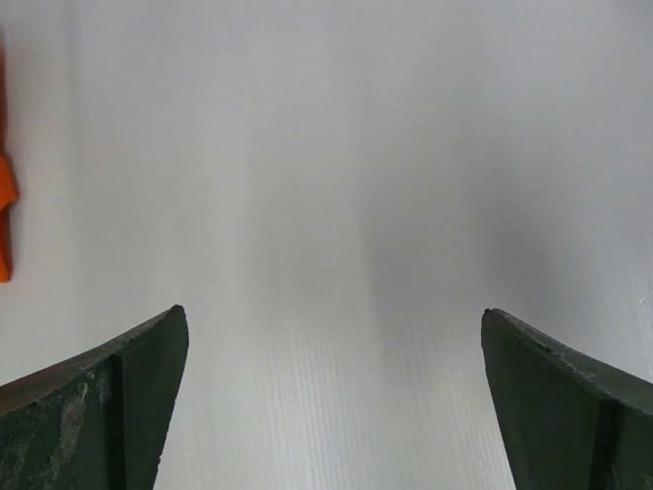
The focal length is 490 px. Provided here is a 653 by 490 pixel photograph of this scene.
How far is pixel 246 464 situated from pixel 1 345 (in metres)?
0.236

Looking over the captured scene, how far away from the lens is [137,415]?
0.368 ft

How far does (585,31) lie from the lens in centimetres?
20.5

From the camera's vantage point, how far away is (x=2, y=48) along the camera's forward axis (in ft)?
1.330

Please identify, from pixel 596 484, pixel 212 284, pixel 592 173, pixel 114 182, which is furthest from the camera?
pixel 114 182

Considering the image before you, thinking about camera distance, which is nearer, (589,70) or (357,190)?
(589,70)

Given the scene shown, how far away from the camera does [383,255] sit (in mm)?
241

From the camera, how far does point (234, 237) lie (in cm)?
28.3

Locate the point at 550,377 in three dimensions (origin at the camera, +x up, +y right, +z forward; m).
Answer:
(-0.027, 0.046, 0.098)

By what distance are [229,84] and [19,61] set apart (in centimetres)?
21.4

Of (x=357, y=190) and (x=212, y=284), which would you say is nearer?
(x=357, y=190)

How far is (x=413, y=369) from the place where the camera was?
0.752ft

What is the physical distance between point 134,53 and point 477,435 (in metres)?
0.313

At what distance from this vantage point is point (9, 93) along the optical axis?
0.396m

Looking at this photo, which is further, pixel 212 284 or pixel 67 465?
pixel 212 284

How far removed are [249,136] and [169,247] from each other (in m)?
0.086

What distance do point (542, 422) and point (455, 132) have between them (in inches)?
6.13

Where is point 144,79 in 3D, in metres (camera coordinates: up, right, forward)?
(0.108, -0.119, 0.327)

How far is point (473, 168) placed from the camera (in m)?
0.223

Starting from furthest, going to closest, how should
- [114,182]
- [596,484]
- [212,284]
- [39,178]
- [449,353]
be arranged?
[39,178]
[114,182]
[212,284]
[449,353]
[596,484]

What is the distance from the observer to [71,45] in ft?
1.195

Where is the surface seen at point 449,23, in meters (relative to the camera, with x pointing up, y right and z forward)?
(0.107, 0.059, 0.233)

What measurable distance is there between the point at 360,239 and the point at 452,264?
48mm
